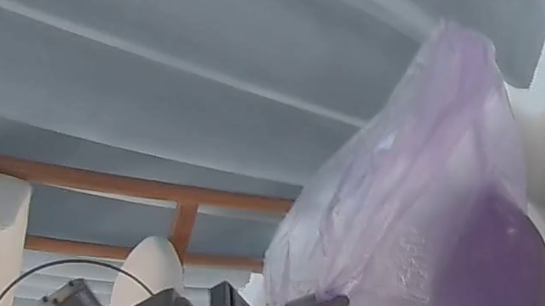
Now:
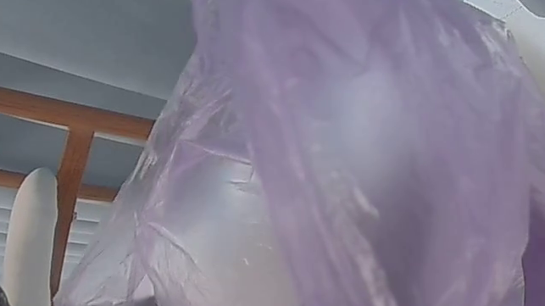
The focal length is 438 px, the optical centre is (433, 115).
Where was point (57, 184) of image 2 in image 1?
[173, 246]
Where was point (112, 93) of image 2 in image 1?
[207, 174]
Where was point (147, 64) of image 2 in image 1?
[234, 151]
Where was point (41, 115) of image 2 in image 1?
[157, 194]
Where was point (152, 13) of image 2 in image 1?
[236, 112]
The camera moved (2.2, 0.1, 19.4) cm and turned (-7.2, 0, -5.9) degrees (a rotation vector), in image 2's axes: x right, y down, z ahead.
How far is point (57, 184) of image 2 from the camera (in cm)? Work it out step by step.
In image 1: (173, 246)
Lens distortion: too large to triangulate
Depth by eye: about 38.9 cm
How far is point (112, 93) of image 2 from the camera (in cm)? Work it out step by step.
In image 1: (207, 174)
Lens distortion: too large to triangulate
Depth by eye: about 44.1 cm
